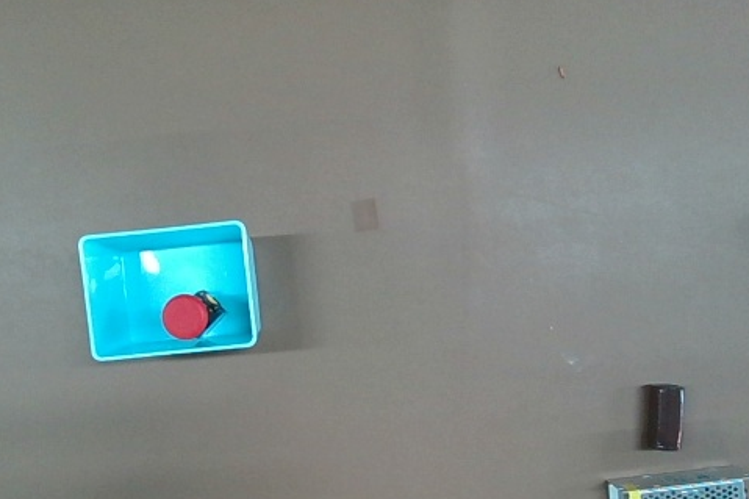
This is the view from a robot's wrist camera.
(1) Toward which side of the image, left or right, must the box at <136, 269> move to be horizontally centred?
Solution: right
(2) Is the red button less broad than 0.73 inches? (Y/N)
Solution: N
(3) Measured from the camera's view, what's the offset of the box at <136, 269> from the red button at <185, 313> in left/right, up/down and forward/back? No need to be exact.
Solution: left by 3 inches / up by 2 inches / forward by 3 inches
